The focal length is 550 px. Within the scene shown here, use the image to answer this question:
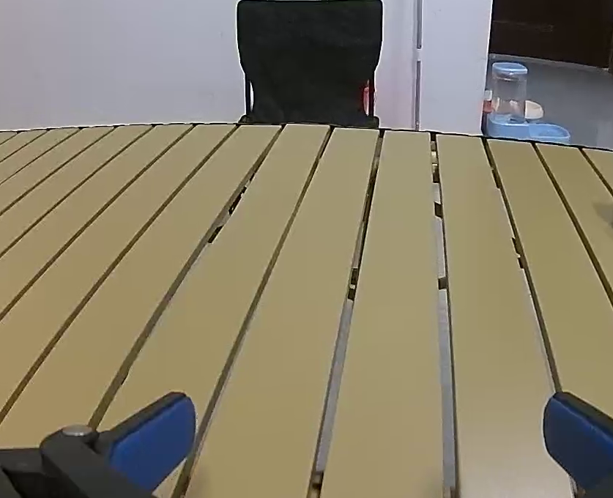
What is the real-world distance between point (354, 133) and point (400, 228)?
0.236 m

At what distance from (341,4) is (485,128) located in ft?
2.738

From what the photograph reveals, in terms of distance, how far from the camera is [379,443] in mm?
243

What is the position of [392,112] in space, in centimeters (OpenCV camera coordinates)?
(28.4, -46.4, 180.0)

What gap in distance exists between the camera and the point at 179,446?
0.413 feet

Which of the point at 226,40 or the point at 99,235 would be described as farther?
the point at 226,40

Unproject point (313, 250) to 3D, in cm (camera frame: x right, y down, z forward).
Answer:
(0.5, 0.1, 40.0)

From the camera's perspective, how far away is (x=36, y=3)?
71.11 inches

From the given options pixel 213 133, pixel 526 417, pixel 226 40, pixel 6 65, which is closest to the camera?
pixel 526 417

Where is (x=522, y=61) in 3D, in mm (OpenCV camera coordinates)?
(1512, -1357, 3536)

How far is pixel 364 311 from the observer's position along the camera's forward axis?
333 millimetres

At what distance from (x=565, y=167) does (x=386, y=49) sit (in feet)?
4.264

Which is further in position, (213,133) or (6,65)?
(6,65)

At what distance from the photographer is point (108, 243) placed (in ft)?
1.388

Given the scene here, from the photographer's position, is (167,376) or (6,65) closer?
(167,376)

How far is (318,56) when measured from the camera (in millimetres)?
1283

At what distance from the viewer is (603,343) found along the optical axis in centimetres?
29.0

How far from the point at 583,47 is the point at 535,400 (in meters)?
4.078

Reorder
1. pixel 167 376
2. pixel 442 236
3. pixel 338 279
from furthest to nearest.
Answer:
pixel 442 236
pixel 338 279
pixel 167 376

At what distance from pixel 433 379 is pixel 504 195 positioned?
0.258 meters

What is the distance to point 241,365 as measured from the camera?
0.295 meters

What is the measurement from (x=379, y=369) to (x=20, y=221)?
0.371 m

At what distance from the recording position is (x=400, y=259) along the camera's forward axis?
1.258ft
